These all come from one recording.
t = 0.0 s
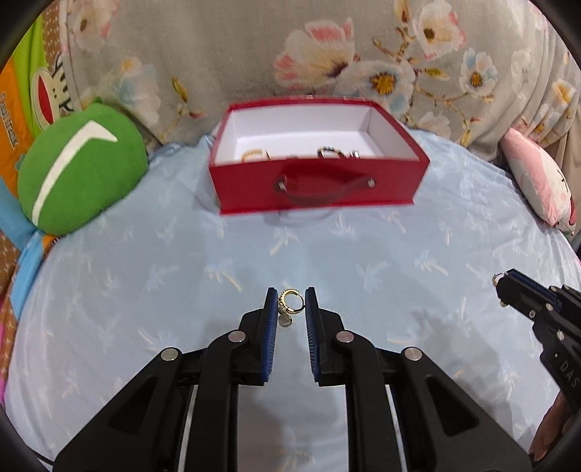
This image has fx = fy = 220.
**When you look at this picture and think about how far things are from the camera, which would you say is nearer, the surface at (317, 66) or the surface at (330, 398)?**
The surface at (330, 398)

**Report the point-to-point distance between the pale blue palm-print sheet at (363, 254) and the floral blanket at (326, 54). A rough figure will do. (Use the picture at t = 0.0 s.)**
Around 17 inches

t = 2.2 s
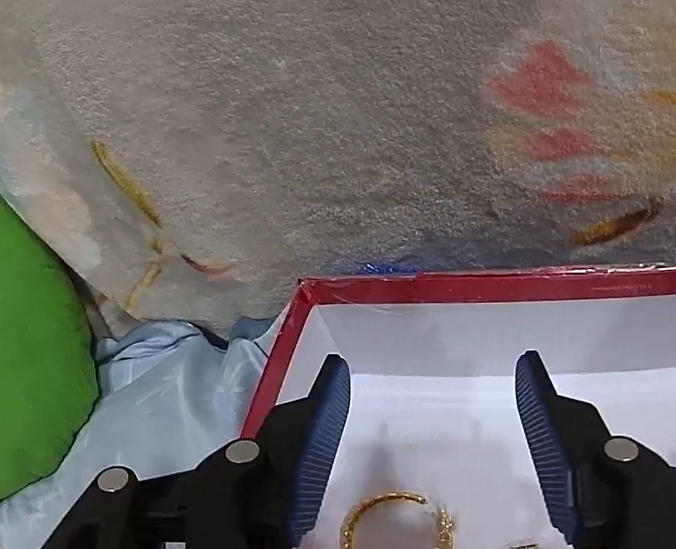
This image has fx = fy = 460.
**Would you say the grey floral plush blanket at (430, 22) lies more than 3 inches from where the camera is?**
Yes

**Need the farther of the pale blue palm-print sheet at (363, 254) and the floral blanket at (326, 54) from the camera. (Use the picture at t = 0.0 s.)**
The floral blanket

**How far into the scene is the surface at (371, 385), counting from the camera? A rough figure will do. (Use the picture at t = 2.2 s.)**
Around 11 inches

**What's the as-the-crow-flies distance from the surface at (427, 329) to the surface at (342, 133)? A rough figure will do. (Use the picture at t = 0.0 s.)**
Around 18 inches

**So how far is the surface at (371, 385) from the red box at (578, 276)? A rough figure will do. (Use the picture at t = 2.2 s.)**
Around 6 inches

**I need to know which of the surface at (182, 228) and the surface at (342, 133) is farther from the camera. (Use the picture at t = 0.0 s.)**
The surface at (342, 133)

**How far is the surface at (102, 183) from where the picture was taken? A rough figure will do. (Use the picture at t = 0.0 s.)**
Around 13 inches

